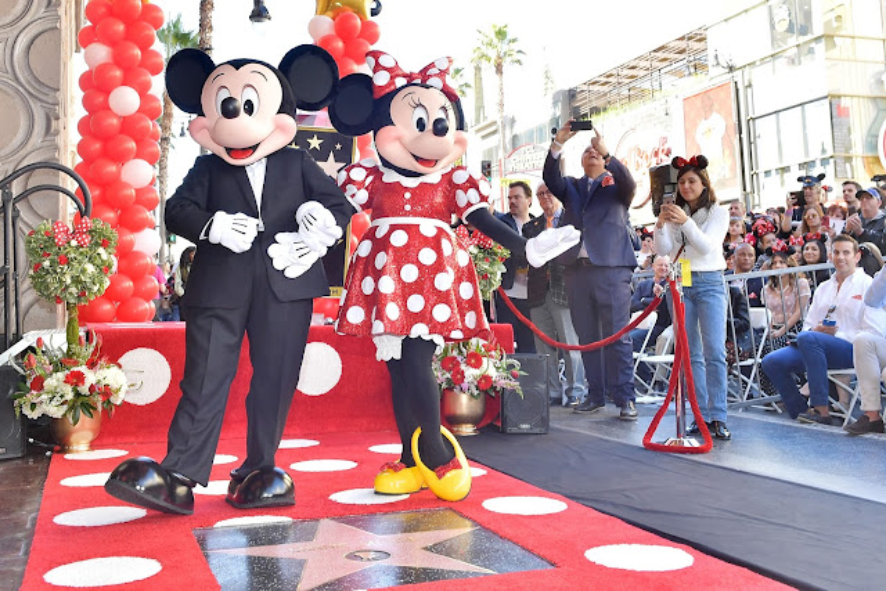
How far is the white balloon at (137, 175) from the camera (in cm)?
698.8
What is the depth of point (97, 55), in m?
6.953
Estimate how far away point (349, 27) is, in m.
7.043
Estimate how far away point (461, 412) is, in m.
4.777
